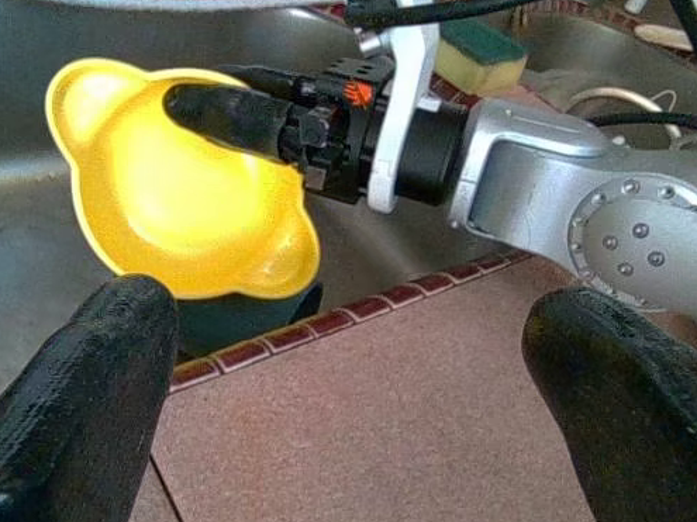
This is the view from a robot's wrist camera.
From the viewpoint of this shot, is the spot at (169,121) under 0.21 m away? (Y/N) -> N
what depth is the spot at (672,463) at
[m] -> Around 0.069 m.
Do you think the spot at (178,141) or the spot at (397,424) is closer to the camera? -> The spot at (397,424) is nearer.
